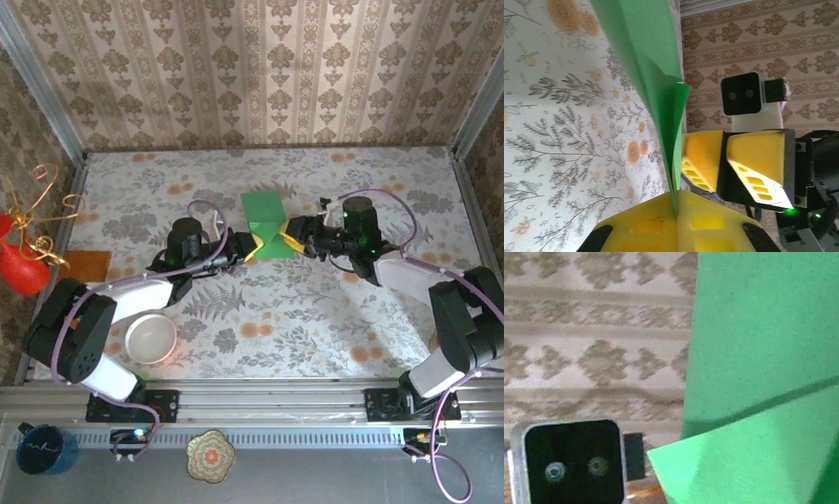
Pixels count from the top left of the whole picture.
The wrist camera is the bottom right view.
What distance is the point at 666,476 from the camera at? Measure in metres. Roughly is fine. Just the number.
0.16
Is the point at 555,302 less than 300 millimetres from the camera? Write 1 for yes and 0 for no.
0
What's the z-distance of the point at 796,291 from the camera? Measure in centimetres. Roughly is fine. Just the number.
12
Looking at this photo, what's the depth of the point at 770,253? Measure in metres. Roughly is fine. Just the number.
0.13
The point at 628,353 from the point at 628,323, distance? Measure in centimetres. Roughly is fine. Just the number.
4
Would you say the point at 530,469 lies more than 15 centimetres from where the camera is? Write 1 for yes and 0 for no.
1
